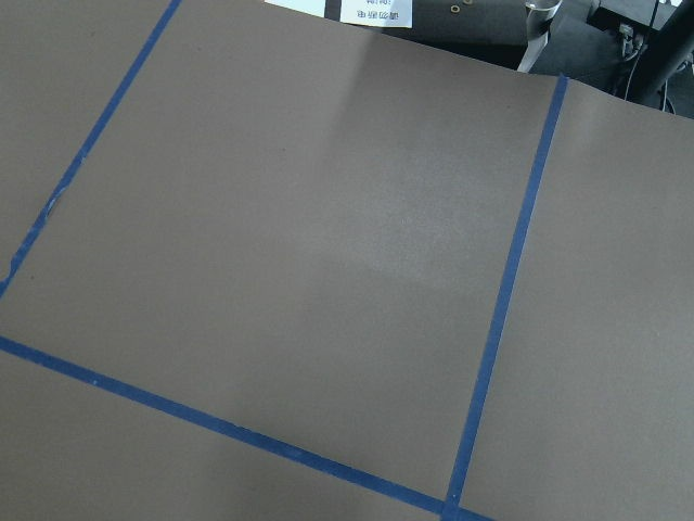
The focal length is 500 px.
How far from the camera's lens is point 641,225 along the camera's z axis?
44.1 centimetres

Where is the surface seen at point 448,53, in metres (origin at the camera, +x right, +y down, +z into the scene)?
(0.100, -0.205, 0.501)

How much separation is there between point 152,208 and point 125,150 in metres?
0.07

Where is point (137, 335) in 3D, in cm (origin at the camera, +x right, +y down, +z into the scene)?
(-17.2, 6.3, 40.8)

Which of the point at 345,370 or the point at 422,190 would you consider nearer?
the point at 345,370

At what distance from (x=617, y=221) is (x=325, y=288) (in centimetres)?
26.4

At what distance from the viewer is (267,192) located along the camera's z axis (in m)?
0.45

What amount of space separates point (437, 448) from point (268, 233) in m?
0.22

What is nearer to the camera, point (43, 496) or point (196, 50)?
point (43, 496)

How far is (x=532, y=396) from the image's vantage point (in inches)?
15.47

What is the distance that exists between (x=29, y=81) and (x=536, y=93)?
1.620 ft

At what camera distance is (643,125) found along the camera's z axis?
475 millimetres

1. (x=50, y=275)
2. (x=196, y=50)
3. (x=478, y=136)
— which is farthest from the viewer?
(x=196, y=50)

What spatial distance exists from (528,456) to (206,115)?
0.41m

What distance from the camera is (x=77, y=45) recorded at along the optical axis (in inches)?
19.86

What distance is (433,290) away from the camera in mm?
421

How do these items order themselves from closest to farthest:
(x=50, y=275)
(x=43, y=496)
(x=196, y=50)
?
(x=43, y=496), (x=50, y=275), (x=196, y=50)

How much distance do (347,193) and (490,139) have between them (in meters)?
0.14

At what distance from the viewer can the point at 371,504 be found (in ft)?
1.21

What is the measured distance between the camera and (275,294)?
419mm

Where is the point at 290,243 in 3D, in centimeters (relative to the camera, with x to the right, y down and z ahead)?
(-5.0, -1.3, 43.5)

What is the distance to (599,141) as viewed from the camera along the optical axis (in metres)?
0.47

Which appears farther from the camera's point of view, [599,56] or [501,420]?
[599,56]
